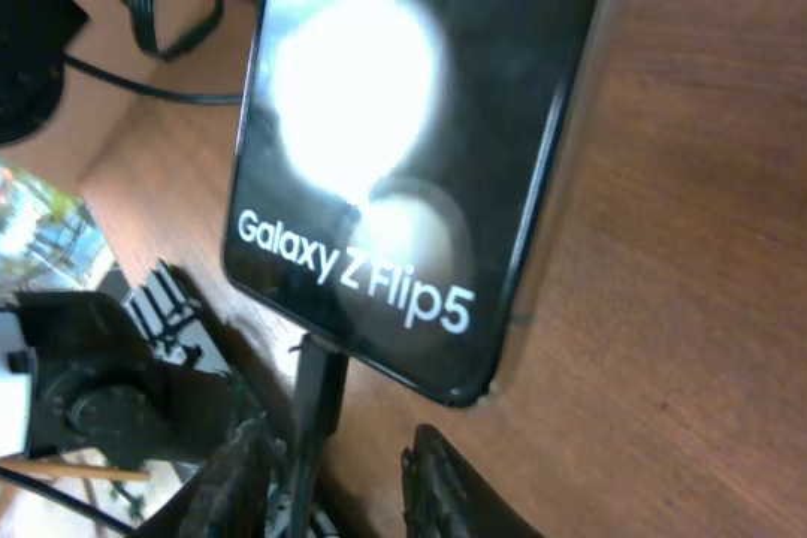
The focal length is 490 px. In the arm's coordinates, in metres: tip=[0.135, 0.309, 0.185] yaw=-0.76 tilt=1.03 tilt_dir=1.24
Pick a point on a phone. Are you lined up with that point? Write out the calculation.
Phone: pixel (408, 117)
Going straight down, the gripper lands at: (565, 485)
Gap right in the picture ≈ 0.032 m (as if seen from straight overhead; perspective puts the point's pixel left of the landing spot)
Gap up in the picture ≈ 0.044 m
Picture right, in the arm's axes = (cos(yaw), sin(yaw)) = (cos(-0.76), sin(-0.76)) = (0.725, -0.689)
Picture up, in the arm's axes = (-sin(yaw), cos(yaw)) = (0.689, 0.725)
Move = gap right · picture right + gap up · picture up = 0.032 · (0.725, -0.689) + 0.044 · (0.689, 0.725) = (0.054, 0.010) m
New position = tip + move = (0.135, 0.309) + (0.054, 0.010) = (0.189, 0.319) m
Length of the move = √(0.054² + 0.010²) = 0.055 m
Lined up (within 0.02 m)? 0.055 ≥ 0.02, so no
